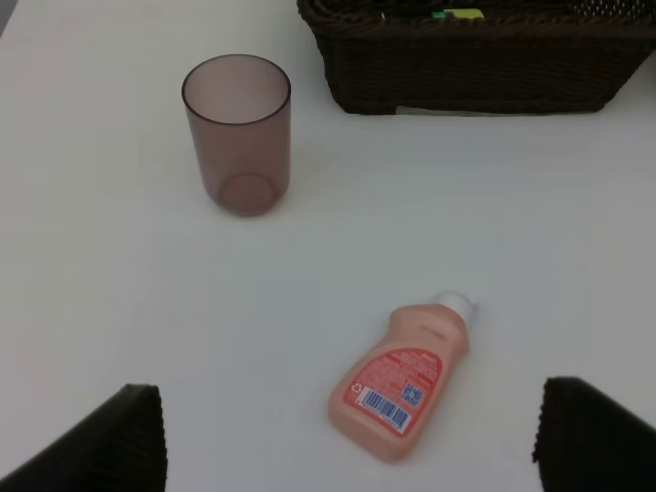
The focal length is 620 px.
Left or right: where is the cup at (237, 132) relative to the jaws?
Left, I think.

What distance along the pointing axis separates the jaws from the cup at (237, 132)?
The cup at (237, 132): 28 centimetres.

What is the separation between the fingertips and the pink bottle at (403, 377)?
About 25 centimetres from the pink bottle at (403, 377).

